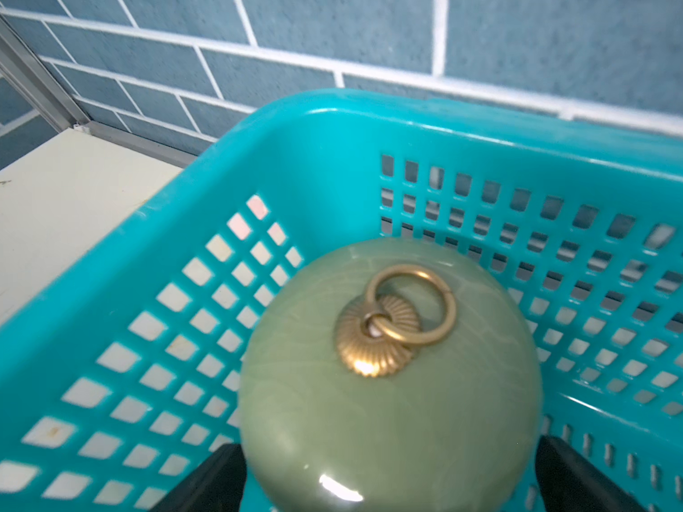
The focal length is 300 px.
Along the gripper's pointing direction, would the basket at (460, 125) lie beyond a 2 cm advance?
Yes

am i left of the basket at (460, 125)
Yes

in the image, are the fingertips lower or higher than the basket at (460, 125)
Lower

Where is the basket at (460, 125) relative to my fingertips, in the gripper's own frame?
2.7 cm right, 8.4 cm up, 5.3 cm forward

